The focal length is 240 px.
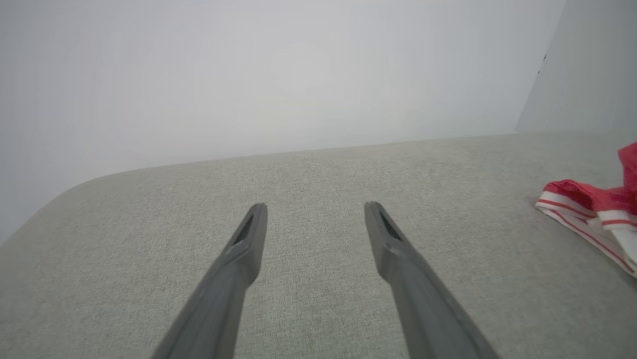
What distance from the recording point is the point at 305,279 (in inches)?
8.07

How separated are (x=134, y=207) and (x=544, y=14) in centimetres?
88.9

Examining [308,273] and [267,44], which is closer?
[308,273]

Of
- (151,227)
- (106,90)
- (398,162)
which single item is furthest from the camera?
(106,90)

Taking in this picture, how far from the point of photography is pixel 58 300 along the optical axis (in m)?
0.203

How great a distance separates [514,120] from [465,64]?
26.0cm

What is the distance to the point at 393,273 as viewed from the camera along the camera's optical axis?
7.8 cm

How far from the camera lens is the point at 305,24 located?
0.464m

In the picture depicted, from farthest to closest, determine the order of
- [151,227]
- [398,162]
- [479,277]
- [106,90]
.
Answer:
[106,90] > [398,162] > [151,227] > [479,277]

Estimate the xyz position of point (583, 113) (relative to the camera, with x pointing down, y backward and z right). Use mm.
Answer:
(-176, -734, 837)

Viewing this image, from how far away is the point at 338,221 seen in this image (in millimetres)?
258

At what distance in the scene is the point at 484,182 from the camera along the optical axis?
0.303m

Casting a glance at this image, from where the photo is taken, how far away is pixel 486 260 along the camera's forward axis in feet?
0.692

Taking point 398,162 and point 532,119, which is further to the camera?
point 532,119

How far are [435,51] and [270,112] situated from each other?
38.7 centimetres

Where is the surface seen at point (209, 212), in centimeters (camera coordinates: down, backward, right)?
(4.9, -28.7, -12.4)

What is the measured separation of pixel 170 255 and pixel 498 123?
31.57 inches

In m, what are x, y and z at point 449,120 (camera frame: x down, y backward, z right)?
(-0.129, -0.635, 0.343)

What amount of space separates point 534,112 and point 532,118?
0.71 inches

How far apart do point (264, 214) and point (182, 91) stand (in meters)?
0.490

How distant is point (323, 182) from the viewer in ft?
1.062

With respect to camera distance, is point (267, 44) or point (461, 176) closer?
point (461, 176)

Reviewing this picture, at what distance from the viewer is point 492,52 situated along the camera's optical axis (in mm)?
563
